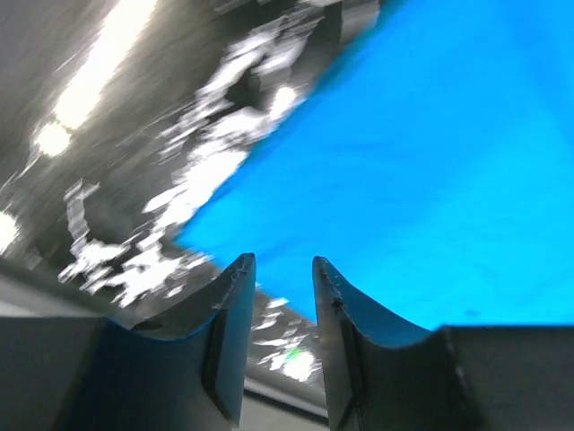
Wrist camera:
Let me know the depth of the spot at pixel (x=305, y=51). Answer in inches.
7.1 inches
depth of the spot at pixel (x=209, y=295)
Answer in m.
0.097 metres
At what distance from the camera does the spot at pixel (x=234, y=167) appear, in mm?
206 millimetres
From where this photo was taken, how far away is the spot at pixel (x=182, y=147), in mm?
195 millimetres
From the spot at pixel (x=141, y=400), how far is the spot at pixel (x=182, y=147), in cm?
16.3 centimetres
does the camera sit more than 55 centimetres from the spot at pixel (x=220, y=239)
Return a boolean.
false
